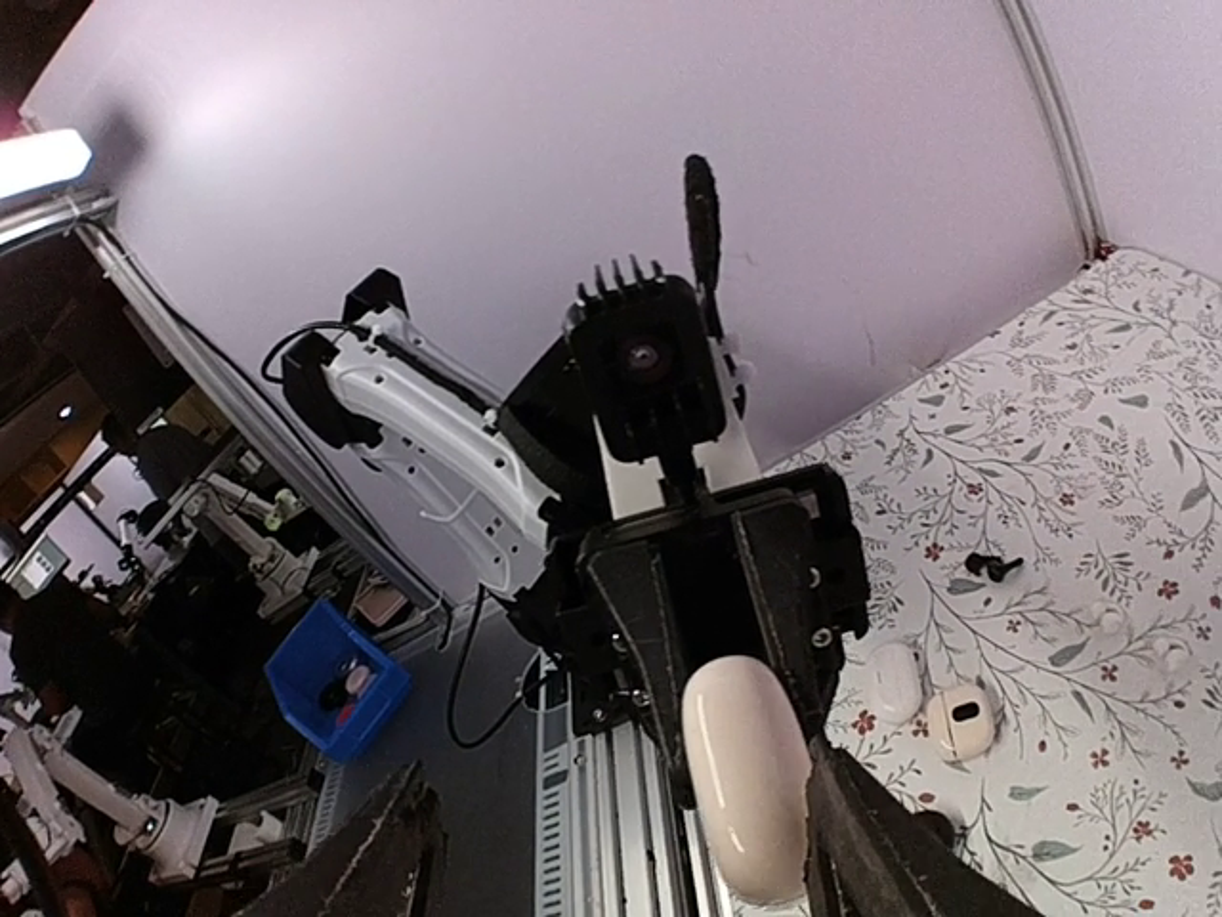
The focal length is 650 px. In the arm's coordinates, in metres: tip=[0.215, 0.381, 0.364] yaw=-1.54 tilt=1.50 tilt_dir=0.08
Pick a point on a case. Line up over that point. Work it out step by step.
Case: pixel (745, 774)
Where the gripper would land: (707, 850)
Error right in the image ≈ 0.012 m
Error up in the image ≈ 0.011 m
Image right, in the arm's axes = (cos(yaw), sin(yaw)) = (cos(-1.54), sin(-1.54)) = (0.031, -1.000)
Image up, in the arm's axes = (-sin(yaw), cos(yaw)) = (1.000, 0.031)
Move = error right × image right + error up × image up = 0.012 × (0.031, -1.000) + 0.011 × (1.000, 0.031) = (0.011, -0.012) m
Target = tip + move = (0.215, 0.381) + (0.011, -0.012) = (0.226, 0.369) m
Distance to move = √(0.011² + (-0.012)²) = 0.016 m
Already lined up (within 0.02 m)? 0.016 < 0.02, so yes
